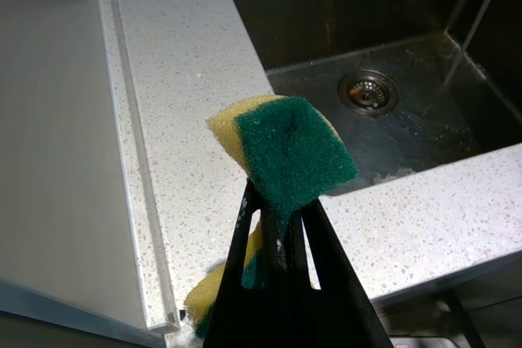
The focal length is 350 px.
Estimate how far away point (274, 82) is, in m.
0.690
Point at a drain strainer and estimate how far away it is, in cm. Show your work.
Position in the image: (368, 92)
Edge pixels: (338, 93), (397, 93)
Size in pixels = 397 - 338 = 59 px
True size ≈ 11.5 cm
Depth = focal length × true size / size in pixels = 350 × 11.5 / 59 = 68.2 cm
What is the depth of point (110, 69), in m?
0.334
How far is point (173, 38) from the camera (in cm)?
42.2
